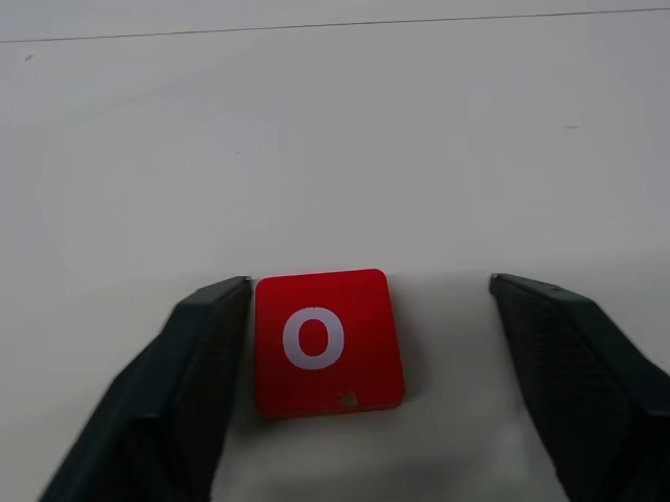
[request] For the log: distance between the surface at (231,283) and the surface at (303,430)? Answer in a sentence.
[reply] My estimate is 3.6 centimetres.
[request] Looking at this photo, what's the depth of the surface at (491,363)? Tell me briefly.
[reply] Roughly 9.6 centimetres.
[request] What's the 3D distance the surface at (400,437) to the surface at (240,382)? Tell me briefly.
[reply] Roughly 3.8 centimetres.
[request] How far back from the lens is the surface at (303,430)? Tell me briefly.
[reply] Close to 9.0 centimetres.
[request] Distance of the surface at (495,270) from camera < 26 centimetres?
[reply] Yes
[request] Estimate the distance between the camera and the surface at (400,437). Tell me briefly.
[reply] 8.9 centimetres.
